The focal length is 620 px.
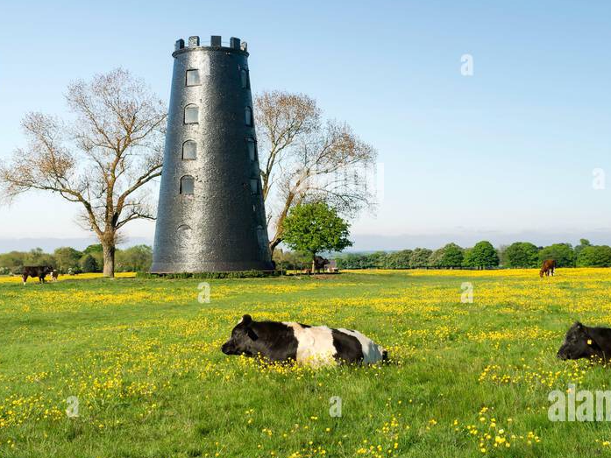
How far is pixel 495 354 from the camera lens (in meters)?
12.2

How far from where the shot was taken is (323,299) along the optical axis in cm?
2892

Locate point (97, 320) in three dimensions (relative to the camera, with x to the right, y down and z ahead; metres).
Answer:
(-7.58, 3.36, 23.08)

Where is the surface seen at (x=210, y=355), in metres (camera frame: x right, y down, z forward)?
(-1.96, 2.65, 13.04)

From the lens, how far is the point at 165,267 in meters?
48.0

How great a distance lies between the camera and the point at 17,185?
51.7 m

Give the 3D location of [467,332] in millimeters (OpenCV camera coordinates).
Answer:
(4122, 2620, 15487)

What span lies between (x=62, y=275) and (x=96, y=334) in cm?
4601

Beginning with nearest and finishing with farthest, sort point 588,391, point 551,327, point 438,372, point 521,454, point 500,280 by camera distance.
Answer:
1. point 521,454
2. point 588,391
3. point 438,372
4. point 551,327
5. point 500,280

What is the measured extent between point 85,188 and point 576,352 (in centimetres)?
4845

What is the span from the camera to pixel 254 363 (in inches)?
461

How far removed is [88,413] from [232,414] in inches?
84.9

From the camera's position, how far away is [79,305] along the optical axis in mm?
29475

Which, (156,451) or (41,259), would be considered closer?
(156,451)

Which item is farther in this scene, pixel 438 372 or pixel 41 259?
pixel 41 259

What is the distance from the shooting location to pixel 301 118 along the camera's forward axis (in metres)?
59.5

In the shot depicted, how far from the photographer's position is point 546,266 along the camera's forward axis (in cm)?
5067

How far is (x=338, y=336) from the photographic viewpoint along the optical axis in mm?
11652

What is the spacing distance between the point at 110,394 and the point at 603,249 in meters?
70.1

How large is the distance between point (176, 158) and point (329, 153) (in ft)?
56.5

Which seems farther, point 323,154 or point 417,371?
point 323,154

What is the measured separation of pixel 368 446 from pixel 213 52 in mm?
46060

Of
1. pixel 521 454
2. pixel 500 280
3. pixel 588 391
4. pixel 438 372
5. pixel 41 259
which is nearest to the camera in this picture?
pixel 521 454
